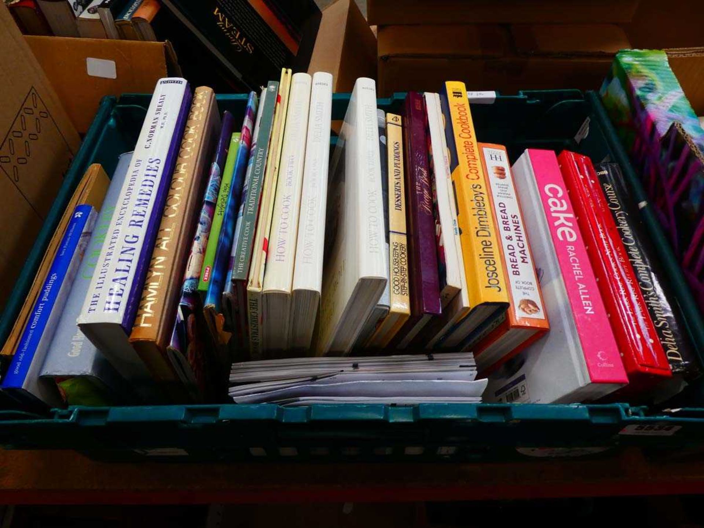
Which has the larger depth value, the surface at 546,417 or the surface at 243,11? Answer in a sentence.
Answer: That would be the surface at 243,11.
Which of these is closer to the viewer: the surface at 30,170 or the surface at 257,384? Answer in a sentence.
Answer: The surface at 257,384 is in front.
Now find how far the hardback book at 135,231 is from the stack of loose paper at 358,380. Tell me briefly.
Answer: Straight line: 25.8 cm.
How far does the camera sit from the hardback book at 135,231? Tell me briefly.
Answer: 55.9 cm from the camera.
